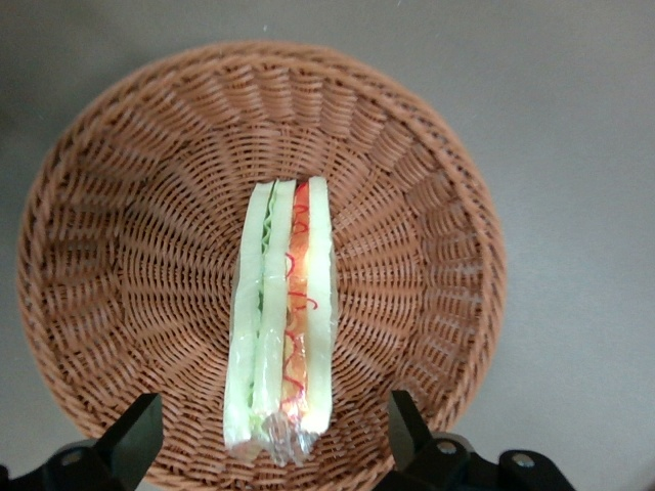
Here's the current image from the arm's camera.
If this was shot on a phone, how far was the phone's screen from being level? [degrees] 7°
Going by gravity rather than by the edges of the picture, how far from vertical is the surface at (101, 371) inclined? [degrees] 32°
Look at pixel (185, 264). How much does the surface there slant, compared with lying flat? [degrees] 8°
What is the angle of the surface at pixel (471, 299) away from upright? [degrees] 25°
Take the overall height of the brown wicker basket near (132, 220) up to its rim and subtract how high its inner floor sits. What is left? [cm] 5 cm
